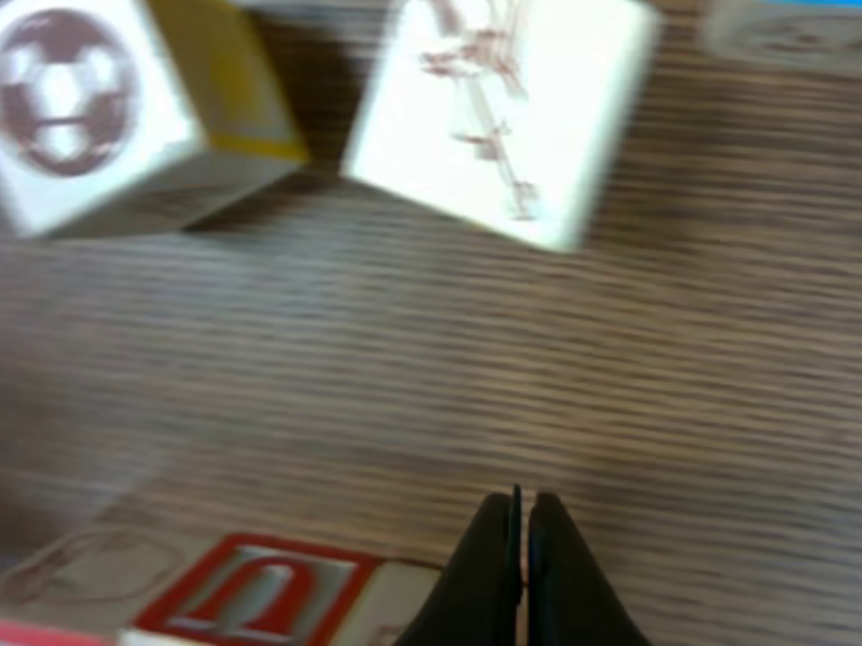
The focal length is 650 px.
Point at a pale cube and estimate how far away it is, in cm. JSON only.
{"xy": [497, 90], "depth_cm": 7.5}
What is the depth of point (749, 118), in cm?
10.0
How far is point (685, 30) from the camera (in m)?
0.099
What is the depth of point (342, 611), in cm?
10.1
